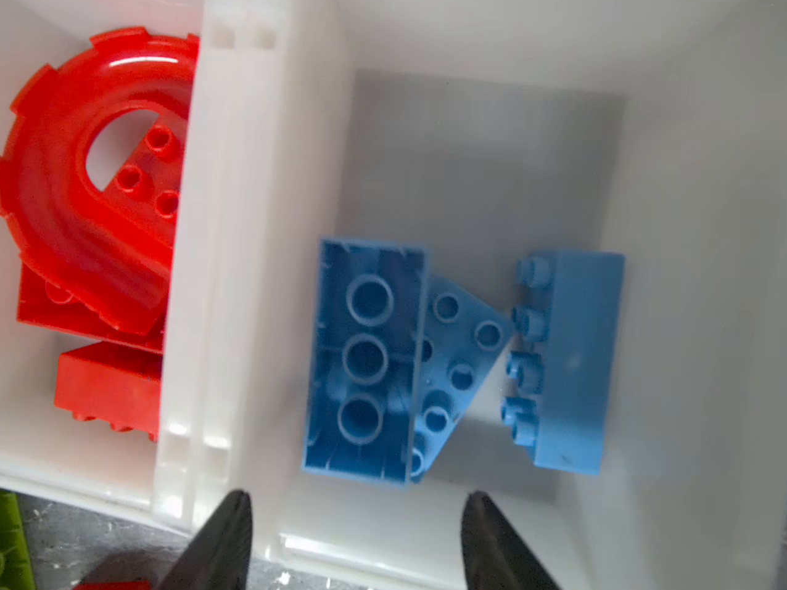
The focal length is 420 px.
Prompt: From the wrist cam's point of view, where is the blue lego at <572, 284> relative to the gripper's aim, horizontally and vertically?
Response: Roughly 0.060 metres to the right and 0.030 metres up.

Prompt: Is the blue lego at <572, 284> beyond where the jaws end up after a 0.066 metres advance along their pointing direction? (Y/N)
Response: N.

